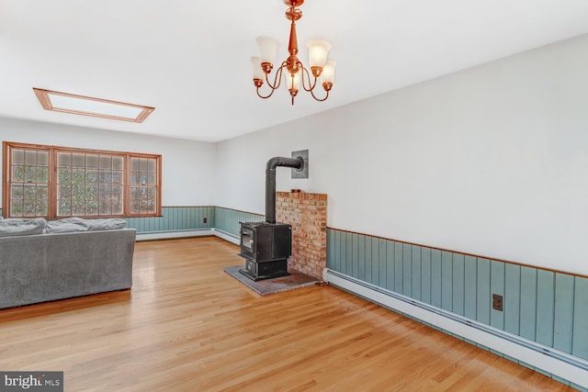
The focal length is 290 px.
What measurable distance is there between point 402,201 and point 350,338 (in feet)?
4.92

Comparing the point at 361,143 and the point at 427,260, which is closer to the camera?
the point at 427,260

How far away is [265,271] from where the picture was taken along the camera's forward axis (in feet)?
13.6

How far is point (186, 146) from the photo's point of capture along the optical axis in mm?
7172

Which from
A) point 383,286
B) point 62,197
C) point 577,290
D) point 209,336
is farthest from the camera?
point 62,197

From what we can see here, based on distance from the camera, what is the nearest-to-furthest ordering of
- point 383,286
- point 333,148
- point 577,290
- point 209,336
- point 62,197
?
1. point 577,290
2. point 209,336
3. point 383,286
4. point 333,148
5. point 62,197

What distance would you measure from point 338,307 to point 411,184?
1.58m

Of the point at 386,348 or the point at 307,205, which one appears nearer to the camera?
the point at 386,348

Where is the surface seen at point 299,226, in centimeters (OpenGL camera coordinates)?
(8, -47, -454)

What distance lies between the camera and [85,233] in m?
3.38

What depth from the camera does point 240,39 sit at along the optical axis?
2242mm

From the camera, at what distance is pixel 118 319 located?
2.92 meters

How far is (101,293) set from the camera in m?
3.57

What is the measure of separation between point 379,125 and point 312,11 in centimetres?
184

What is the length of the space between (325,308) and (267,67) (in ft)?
8.35

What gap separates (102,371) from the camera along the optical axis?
2092 mm

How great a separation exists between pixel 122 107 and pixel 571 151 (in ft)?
16.6

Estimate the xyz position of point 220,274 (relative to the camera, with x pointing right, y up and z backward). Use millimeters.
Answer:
(-1116, -1179, -4449)

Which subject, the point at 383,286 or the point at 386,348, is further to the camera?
the point at 383,286

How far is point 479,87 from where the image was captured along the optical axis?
8.48 feet

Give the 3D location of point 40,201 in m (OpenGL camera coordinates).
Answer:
(-4.85, -0.11, -5.65)

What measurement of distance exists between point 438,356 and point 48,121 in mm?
7037

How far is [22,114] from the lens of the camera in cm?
486
